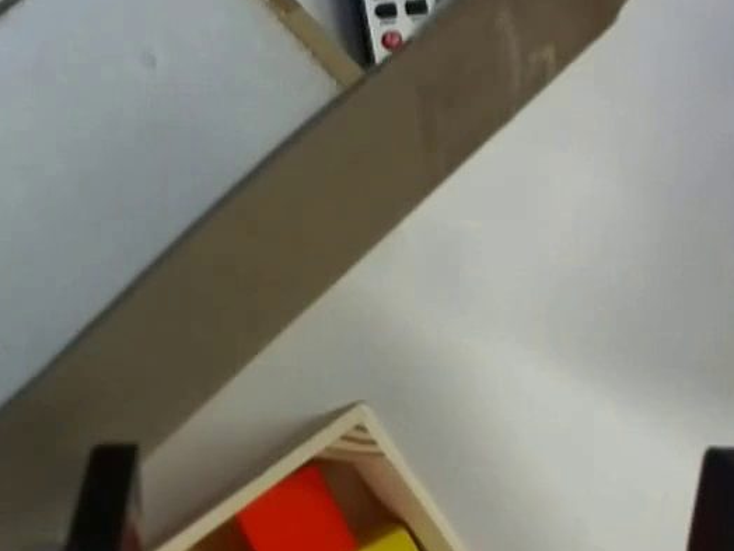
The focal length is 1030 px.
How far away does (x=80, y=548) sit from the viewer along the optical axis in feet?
0.397

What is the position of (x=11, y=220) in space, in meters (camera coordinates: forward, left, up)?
(0.290, 0.103, 0.016)

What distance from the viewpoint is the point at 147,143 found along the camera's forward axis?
304 millimetres

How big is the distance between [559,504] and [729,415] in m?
0.069

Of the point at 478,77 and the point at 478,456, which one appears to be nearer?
the point at 478,77

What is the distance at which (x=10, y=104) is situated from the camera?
0.296 meters

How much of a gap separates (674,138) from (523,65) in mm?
221

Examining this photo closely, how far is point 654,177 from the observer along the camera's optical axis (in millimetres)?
392

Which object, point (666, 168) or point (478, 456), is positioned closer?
point (478, 456)

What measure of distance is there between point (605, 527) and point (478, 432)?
0.179ft

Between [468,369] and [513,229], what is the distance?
0.174ft

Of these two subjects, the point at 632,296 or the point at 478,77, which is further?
the point at 632,296

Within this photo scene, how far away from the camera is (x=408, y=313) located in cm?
36.3

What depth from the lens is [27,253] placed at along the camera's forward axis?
0.948ft

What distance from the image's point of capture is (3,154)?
0.960ft

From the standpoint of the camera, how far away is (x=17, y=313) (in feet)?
0.936

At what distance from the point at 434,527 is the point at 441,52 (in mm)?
162

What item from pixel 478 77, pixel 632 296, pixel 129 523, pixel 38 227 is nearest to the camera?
pixel 129 523

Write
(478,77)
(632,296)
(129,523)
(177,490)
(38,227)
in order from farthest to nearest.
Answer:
1. (632,296)
2. (177,490)
3. (38,227)
4. (478,77)
5. (129,523)

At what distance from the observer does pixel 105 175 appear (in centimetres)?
29.9

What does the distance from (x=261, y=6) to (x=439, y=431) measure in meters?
0.152

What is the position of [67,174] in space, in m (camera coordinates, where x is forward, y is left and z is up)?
(0.296, 0.088, 0.030)

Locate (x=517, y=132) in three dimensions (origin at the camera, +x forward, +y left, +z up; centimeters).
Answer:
(38.5, -5.2, 5.0)
